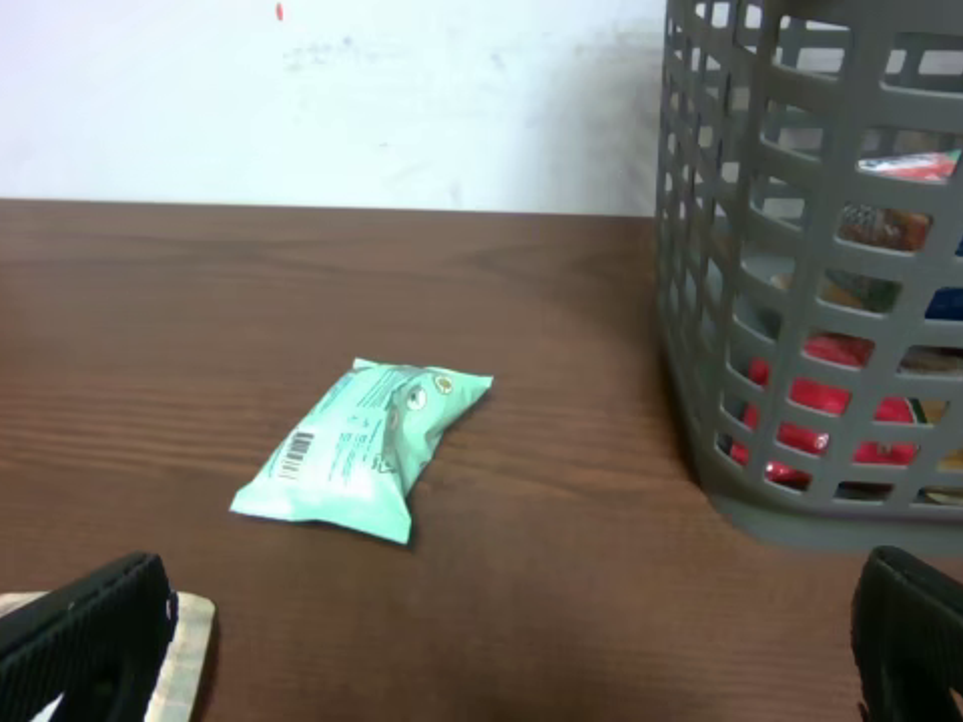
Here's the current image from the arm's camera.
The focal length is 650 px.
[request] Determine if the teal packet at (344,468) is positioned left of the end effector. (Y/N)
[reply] Y
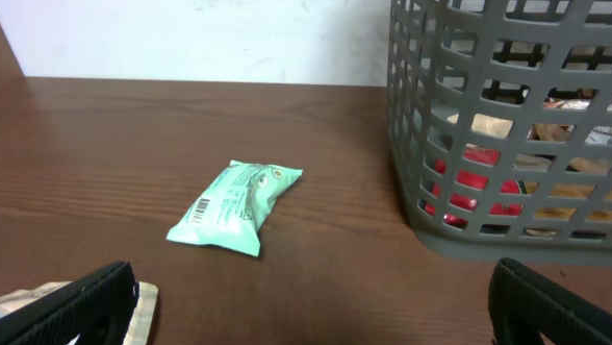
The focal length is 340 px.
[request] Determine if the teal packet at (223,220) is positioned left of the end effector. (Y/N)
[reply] Y
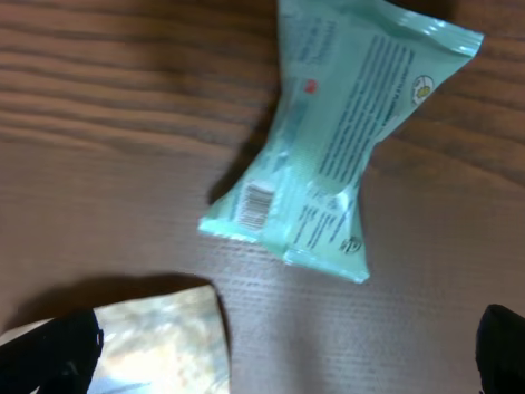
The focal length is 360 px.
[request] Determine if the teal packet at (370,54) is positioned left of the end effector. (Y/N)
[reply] N
